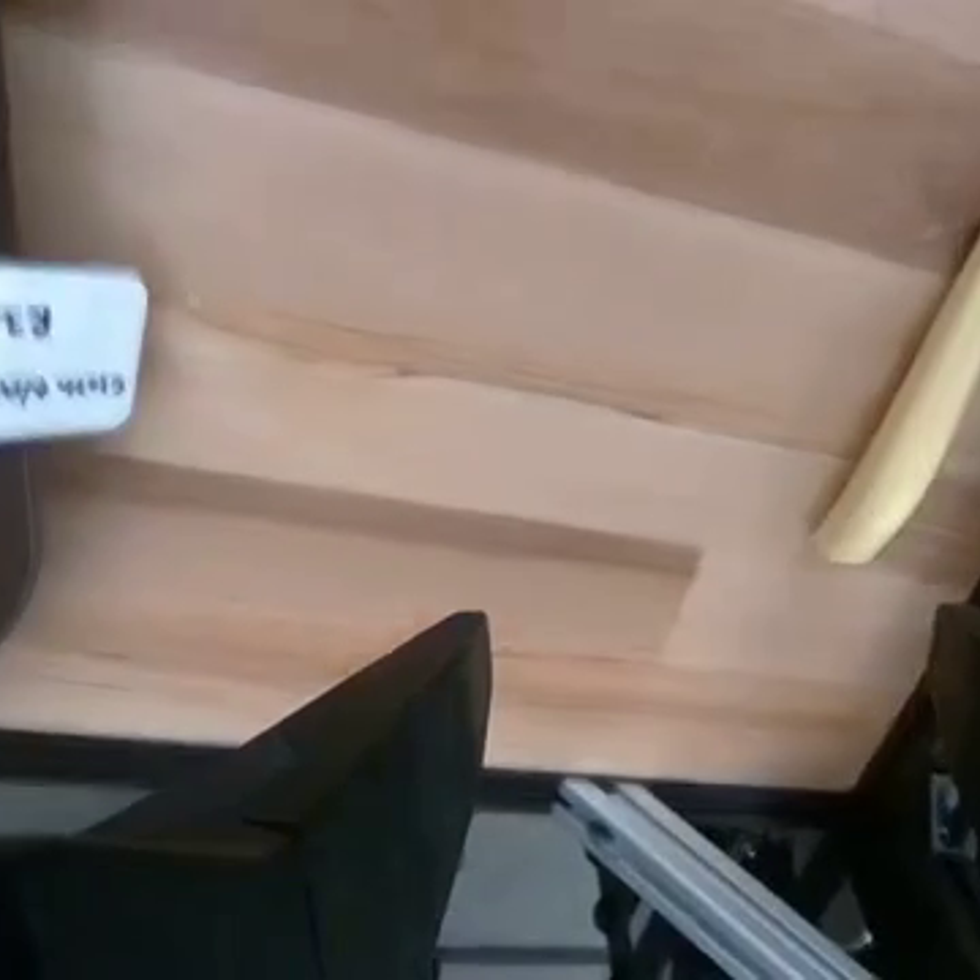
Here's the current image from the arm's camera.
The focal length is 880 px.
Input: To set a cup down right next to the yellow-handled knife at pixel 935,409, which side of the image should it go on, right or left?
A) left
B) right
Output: B)
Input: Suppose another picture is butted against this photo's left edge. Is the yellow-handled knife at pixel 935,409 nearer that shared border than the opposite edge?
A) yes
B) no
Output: B)
